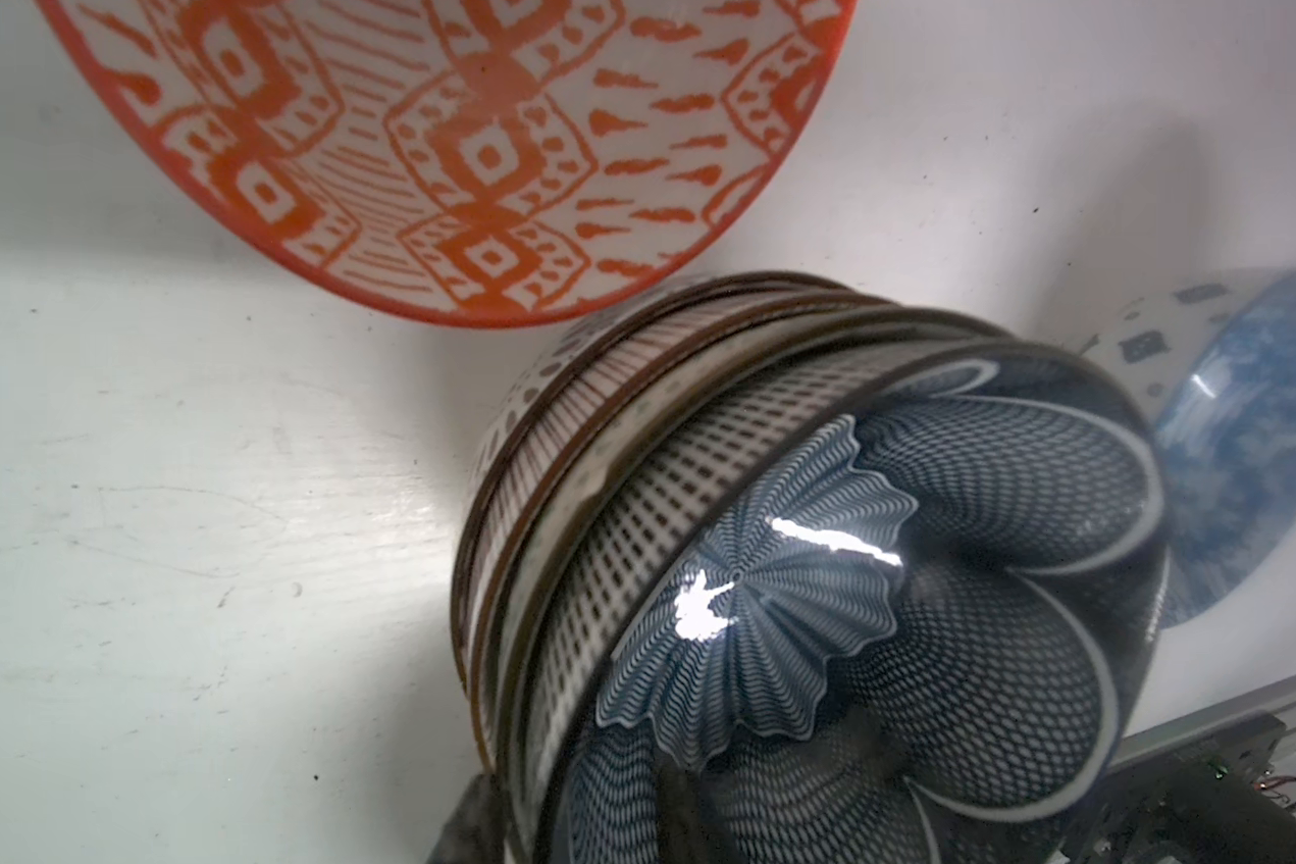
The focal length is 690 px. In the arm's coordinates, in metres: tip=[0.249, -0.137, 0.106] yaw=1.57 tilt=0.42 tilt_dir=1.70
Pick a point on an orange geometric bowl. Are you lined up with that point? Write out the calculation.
Orange geometric bowl: at (462, 43)
Spot straight below the gripper: (436, 476)
Gap right in the picture ≈ 0.012 m
Gap up in the picture ≈ 0.093 m
Picture right, in the arm's axes = (cos(yaw), sin(yaw)) = (cos(1.57), sin(1.57)) = (0.001, 1.000)
Picture up, in the arm's axes = (-sin(yaw), cos(yaw)) = (-1.000, 0.001)
Move = gap right × picture right + gap up × picture up = 0.012 × (0.001, 1.000) + 0.093 × (-1.000, 0.001) = (-0.093, 0.012) m
New position = tip + move = (0.249, -0.137) + (-0.093, 0.012) = (0.156, -0.125) m
Distance to move = √((-0.093)² + 0.012²) = 0.094 m
Lined up (within 0.02 m)? 0.094 ≥ 0.02, so no
